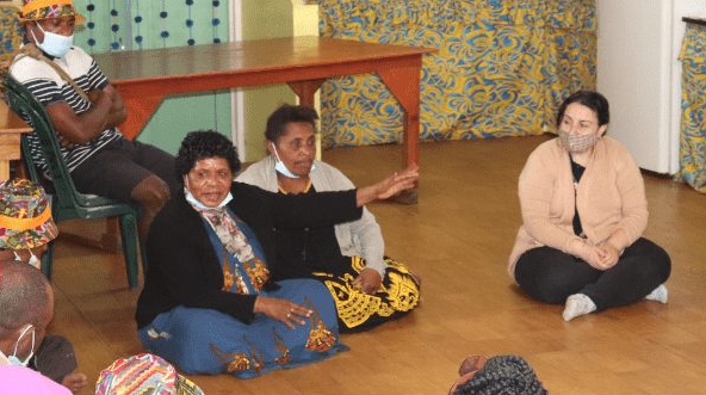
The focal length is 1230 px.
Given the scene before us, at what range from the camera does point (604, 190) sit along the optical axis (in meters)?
4.52

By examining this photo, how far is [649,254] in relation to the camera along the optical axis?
14.6 feet

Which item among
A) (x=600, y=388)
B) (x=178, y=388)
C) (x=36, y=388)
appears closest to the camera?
(x=36, y=388)

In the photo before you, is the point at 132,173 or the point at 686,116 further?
the point at 686,116

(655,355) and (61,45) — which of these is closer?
(655,355)

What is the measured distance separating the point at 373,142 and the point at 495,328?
11.4 feet

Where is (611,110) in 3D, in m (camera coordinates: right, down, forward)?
(1.43, -0.48, 6.78)

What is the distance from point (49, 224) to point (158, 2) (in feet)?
12.5

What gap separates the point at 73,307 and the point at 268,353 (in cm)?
106

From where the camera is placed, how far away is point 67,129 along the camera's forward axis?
4505 millimetres

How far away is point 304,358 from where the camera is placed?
12.9 ft

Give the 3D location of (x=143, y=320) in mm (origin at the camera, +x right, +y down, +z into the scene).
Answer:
(-672, 395, 3943)

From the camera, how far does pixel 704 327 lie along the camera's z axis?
13.8ft

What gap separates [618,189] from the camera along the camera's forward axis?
4534 millimetres

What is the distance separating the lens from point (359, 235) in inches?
174

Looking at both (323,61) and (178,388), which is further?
(323,61)

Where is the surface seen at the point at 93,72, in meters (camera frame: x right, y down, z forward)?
(-1.01, -0.49, 4.81)

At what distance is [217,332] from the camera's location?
3.77 m

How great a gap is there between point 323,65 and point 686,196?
76.7 inches

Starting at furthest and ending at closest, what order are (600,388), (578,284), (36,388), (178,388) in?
(578,284) > (600,388) > (178,388) > (36,388)

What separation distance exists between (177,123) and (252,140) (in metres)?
0.45

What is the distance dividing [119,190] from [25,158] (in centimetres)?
37

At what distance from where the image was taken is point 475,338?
163 inches
